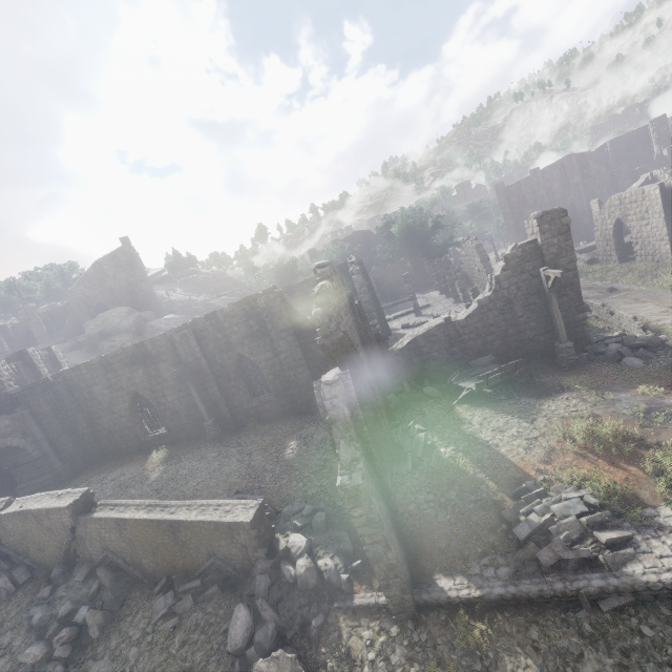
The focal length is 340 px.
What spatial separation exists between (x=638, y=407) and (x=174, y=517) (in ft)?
49.8

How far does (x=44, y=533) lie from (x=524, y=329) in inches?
850

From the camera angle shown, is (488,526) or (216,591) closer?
(488,526)

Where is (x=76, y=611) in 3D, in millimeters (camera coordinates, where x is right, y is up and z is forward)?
(-8103, -8594, 10477)

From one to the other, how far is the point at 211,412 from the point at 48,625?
1077 centimetres

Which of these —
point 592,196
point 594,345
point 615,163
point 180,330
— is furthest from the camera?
point 615,163

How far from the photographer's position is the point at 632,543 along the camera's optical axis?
25.2 ft

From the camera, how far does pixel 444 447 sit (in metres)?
12.4

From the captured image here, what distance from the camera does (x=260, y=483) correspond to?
1391cm

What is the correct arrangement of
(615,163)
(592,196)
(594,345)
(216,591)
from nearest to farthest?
1. (216,591)
2. (594,345)
3. (592,196)
4. (615,163)

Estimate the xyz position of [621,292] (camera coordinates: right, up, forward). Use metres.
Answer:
(19.02, 2.91, 22.42)

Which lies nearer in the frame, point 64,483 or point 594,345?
point 594,345

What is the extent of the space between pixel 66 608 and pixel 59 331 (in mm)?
48730

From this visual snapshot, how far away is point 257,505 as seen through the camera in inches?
399

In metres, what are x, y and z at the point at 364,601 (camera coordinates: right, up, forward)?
(0.74, -6.78, 8.59)

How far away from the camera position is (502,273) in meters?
16.5

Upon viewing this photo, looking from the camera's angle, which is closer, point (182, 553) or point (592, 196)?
point (182, 553)

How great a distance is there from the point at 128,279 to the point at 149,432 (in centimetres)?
3824

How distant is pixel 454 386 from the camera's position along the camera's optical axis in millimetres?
16250

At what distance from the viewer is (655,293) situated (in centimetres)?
2042

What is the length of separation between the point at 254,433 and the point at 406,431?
889cm

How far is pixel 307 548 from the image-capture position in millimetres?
9766

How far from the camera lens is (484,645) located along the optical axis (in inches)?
278
